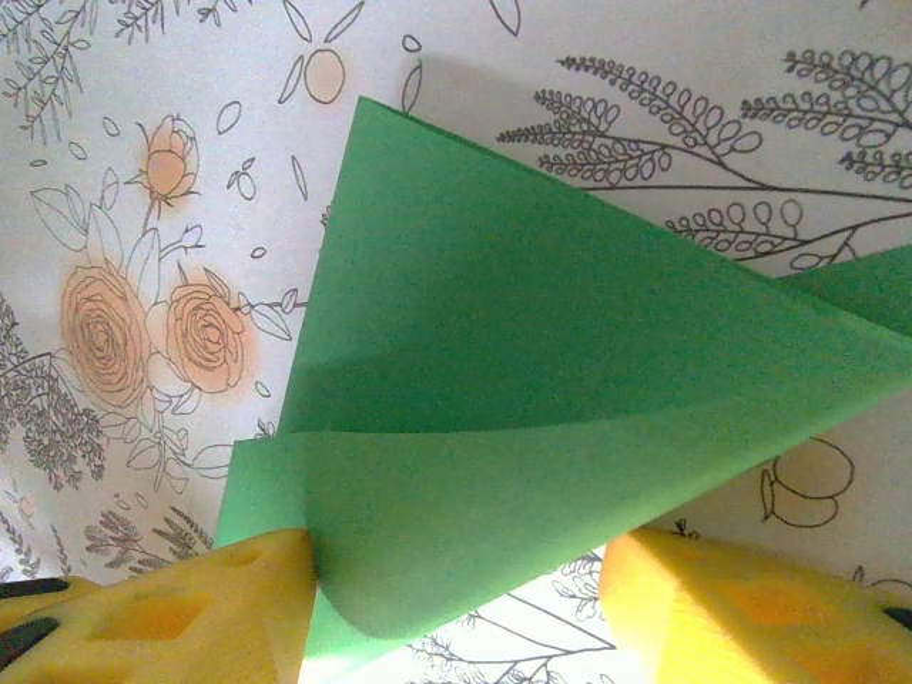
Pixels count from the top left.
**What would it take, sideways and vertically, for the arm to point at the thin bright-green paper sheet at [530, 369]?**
Adjust 0.009 m right and 0.032 m up.

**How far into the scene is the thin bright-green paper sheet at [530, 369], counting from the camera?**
That's 0.084 m.

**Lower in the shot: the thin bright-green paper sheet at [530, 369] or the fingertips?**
In the shot, the fingertips appear lower than the thin bright-green paper sheet at [530, 369].

